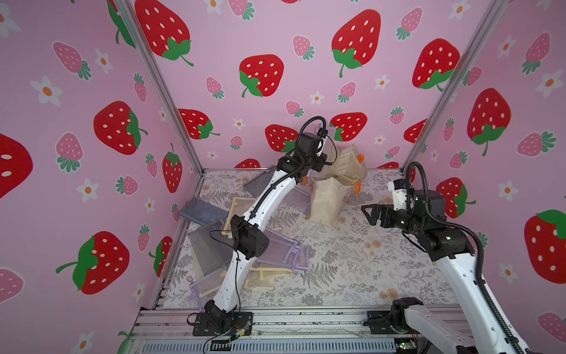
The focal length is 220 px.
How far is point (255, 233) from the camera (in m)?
0.55
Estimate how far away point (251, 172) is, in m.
1.23
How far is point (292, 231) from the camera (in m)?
0.99
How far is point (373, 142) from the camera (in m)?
1.14
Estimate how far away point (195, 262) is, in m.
0.89
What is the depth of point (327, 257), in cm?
91.3
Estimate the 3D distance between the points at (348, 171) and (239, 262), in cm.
75.3
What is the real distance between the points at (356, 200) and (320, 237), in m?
0.29
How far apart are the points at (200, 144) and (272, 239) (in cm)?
63.7
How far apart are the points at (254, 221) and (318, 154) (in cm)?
35.2
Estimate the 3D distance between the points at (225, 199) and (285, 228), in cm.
34.9
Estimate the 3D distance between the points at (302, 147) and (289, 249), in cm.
45.1
